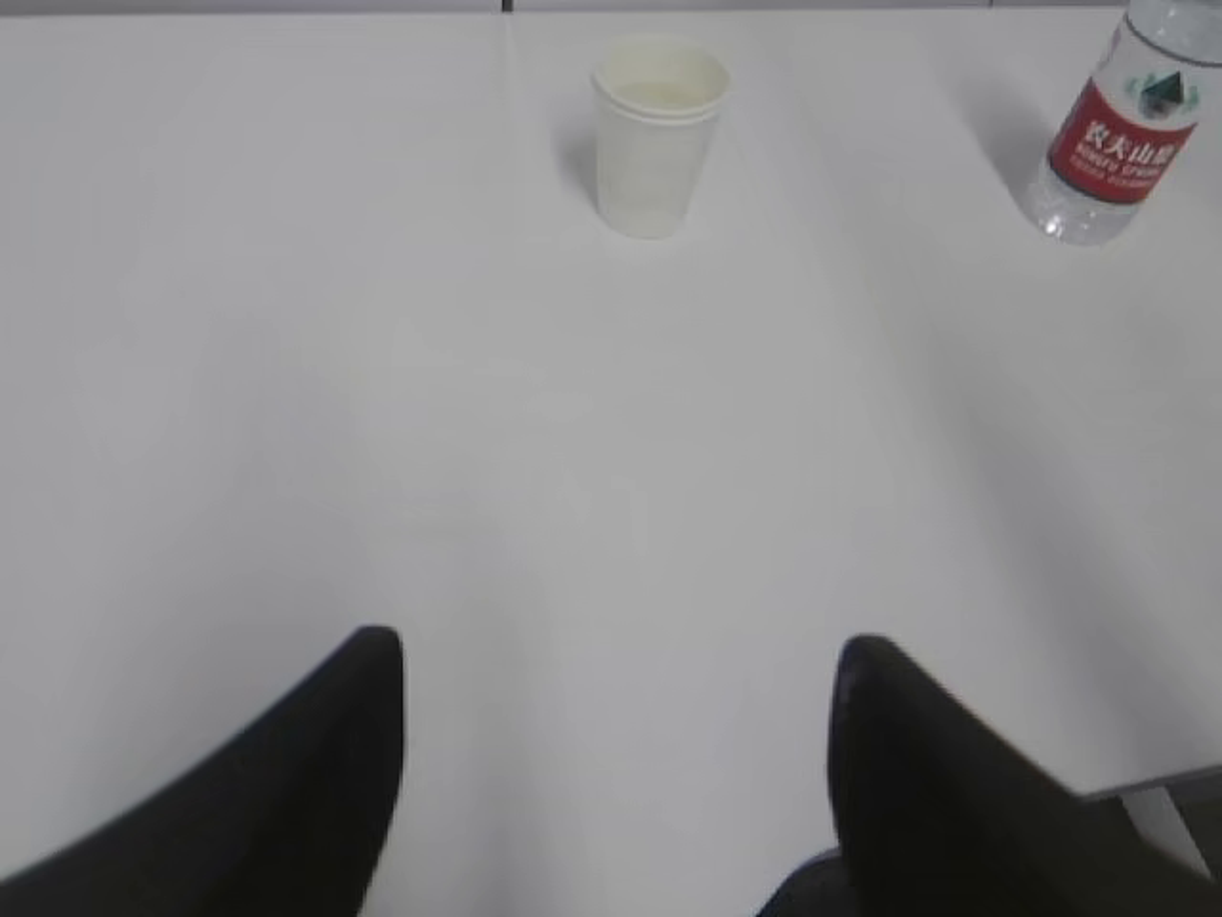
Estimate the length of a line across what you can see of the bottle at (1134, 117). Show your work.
Actual size ~ 6.1 cm
Edges: (1082, 88), (1185, 146)
Apparent size = sqrt((1185 - 1082)**2 + (146 - 88)**2) = 118 px
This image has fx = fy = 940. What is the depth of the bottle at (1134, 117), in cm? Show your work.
Distance from the camera = focal length * actual size / apparent size = 940 * 6.1 / 118 = 48.6 cm
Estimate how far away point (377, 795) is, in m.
0.107
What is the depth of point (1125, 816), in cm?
35.1
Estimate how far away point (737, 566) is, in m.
0.400
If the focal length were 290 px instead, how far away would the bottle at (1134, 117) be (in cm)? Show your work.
Distance from the camera = focal length * actual size / apparent size = 290 * 6.1 / 118 = 15.0 cm
